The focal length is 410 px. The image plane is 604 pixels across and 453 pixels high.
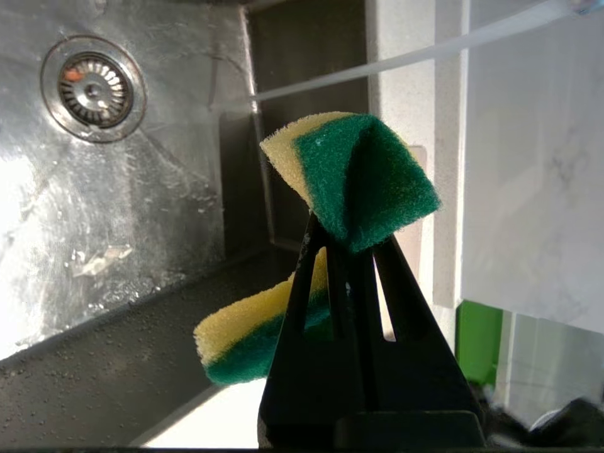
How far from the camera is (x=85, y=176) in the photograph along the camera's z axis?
0.482 meters

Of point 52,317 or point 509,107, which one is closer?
point 52,317

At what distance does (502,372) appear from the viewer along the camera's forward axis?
1111 millimetres

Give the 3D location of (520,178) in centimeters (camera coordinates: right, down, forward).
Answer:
(32.3, -7.0, 60.3)

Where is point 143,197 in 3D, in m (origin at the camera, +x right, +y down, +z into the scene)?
(-0.204, -0.037, 0.536)

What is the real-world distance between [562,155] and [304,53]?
1.249 feet

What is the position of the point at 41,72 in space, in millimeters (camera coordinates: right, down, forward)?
(-273, -162, 438)

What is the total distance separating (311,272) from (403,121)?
0.509m

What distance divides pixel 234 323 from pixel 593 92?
592mm

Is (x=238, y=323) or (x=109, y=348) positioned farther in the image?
(x=109, y=348)

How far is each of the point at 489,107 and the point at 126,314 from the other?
1.881 feet

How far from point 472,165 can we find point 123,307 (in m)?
0.542

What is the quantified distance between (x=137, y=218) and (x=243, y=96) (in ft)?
0.796

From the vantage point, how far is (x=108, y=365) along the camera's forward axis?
0.429m

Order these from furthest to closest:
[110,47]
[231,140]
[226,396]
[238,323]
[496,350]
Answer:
[496,350] > [231,140] > [110,47] > [226,396] > [238,323]

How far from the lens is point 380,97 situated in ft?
1.700

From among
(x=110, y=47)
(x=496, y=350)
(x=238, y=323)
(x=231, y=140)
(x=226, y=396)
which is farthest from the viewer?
(x=496, y=350)

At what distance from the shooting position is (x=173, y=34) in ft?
1.785

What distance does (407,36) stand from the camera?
0.550 metres

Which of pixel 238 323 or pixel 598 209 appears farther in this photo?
pixel 598 209

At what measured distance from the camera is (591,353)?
3.150ft

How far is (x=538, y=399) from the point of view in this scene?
42.13 inches

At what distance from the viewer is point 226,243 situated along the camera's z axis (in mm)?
635
